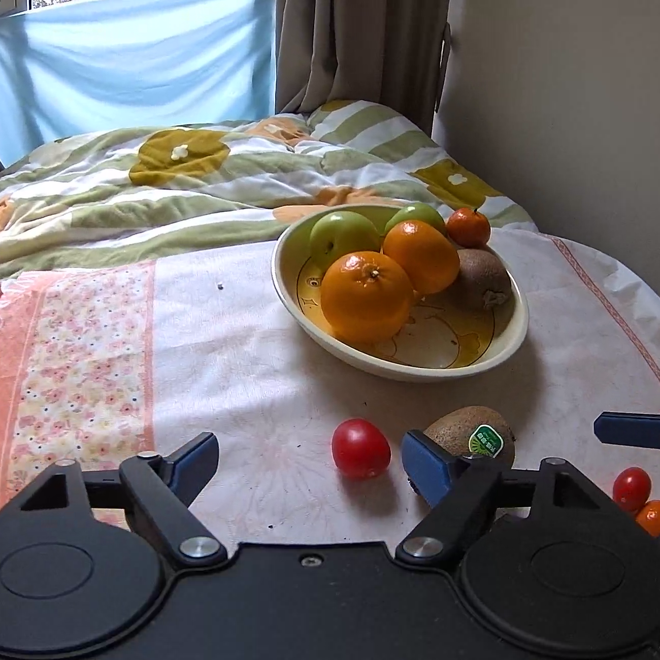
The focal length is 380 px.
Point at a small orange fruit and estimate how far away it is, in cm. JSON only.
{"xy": [425, 255], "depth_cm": 25.3}
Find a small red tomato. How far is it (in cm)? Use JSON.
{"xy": [361, 450], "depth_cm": 19.1}
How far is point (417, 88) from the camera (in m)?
1.124
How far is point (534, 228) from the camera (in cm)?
67.0
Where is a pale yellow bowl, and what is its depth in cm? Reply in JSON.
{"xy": [445, 342], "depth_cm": 26.5}
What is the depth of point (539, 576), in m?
0.047
